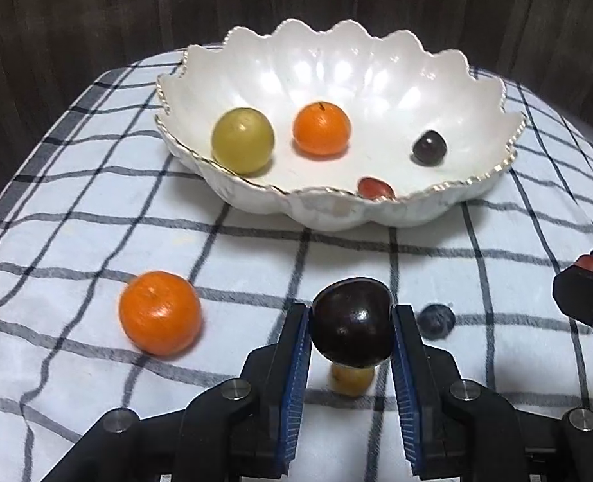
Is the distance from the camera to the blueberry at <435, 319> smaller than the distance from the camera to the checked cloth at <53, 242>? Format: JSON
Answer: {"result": true}
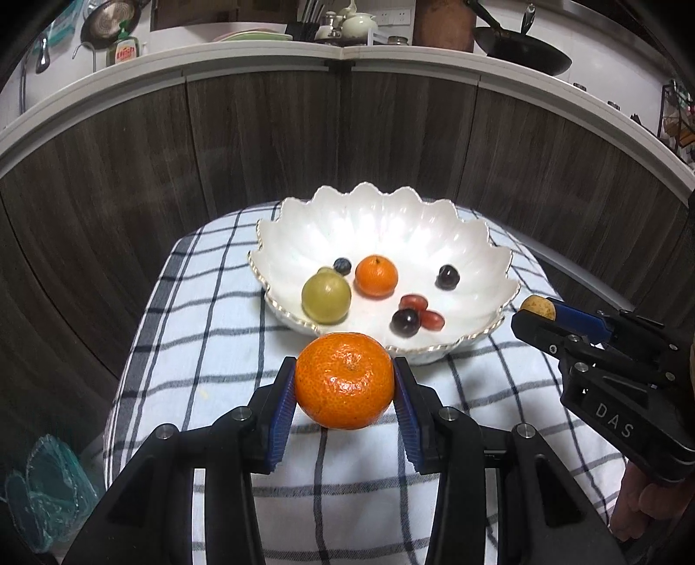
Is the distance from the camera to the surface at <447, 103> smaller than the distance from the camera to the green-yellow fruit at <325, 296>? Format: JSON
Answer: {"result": false}
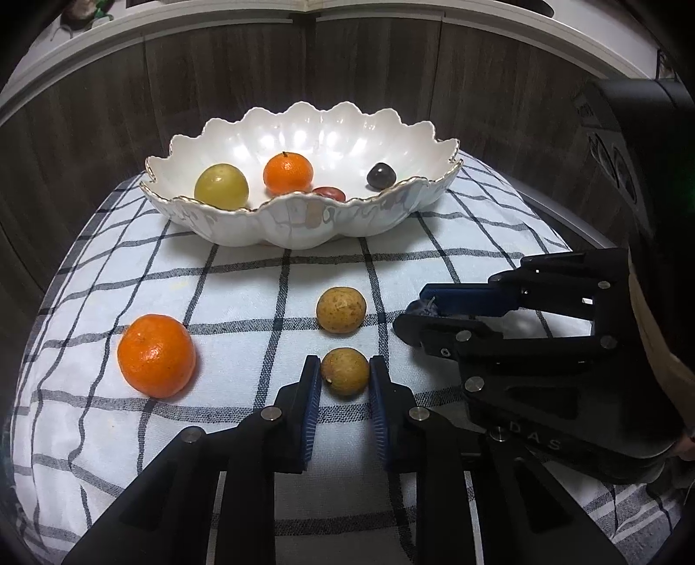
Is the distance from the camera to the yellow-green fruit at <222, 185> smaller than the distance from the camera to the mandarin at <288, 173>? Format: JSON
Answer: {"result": true}
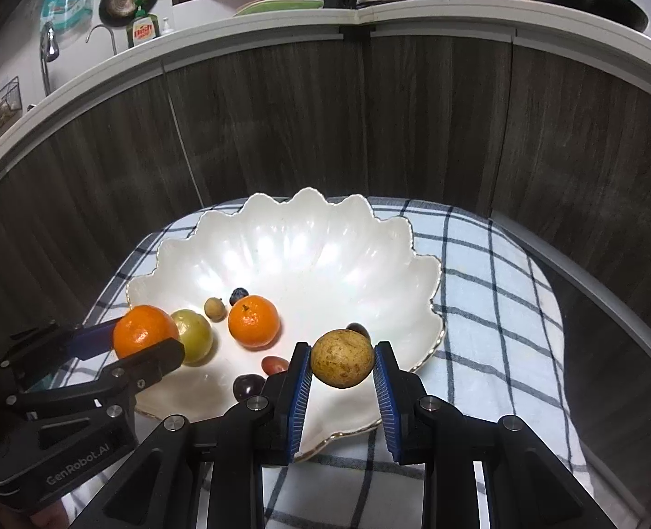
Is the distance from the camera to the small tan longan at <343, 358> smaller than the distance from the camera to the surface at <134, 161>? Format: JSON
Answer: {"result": true}
